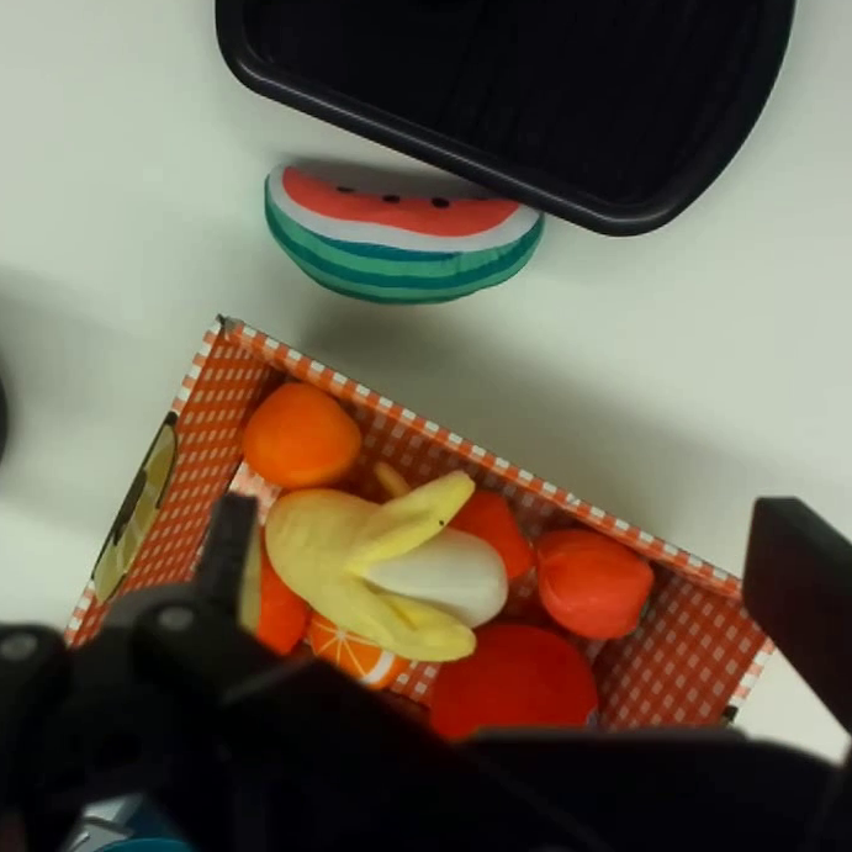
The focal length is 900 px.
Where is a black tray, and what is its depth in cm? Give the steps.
Position in the image: (570, 79)
Endpoints: (278, 99), (765, 99)
Apparent size = 765 − 278 = 487 px
True size ≈ 21.9 cm
Depth = focal length × true size / apparent size = 900 × 21.9 / 487 = 40.5 cm
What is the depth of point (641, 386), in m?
0.45
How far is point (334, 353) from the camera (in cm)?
47.1
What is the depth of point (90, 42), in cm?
47.0
